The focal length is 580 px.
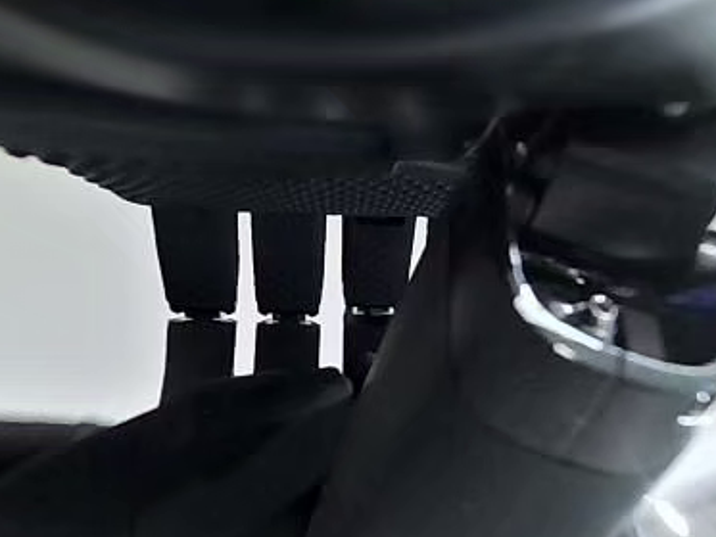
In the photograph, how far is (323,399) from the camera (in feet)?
0.339

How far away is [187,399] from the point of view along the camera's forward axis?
103 millimetres

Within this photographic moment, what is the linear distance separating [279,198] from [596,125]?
5.4cm

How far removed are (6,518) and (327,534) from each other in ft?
0.205

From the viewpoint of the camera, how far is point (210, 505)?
0.096 metres

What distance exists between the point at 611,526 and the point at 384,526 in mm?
26

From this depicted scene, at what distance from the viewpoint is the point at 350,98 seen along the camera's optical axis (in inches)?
2.26

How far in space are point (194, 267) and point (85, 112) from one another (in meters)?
0.079

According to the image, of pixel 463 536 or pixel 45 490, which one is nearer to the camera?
pixel 463 536

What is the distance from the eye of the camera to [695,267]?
0.205 ft

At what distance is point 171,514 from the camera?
0.096m

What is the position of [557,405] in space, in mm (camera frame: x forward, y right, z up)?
(56, 20, -13)

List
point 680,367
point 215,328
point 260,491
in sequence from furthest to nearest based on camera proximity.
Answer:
point 215,328
point 260,491
point 680,367

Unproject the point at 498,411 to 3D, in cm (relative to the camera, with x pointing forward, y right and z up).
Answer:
(5.8, 1.4, -1.5)

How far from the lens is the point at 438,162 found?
71 millimetres

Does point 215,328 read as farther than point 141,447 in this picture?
Yes

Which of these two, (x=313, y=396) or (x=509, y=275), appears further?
(x=313, y=396)

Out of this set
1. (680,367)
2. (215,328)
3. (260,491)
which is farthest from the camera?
(215,328)

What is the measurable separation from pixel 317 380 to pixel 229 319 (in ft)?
0.167

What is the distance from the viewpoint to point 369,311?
0.450 feet

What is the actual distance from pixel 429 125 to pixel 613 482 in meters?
0.042

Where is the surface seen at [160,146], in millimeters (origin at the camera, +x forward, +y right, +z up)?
(64, -21, 13)

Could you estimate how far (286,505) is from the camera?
3.76 inches
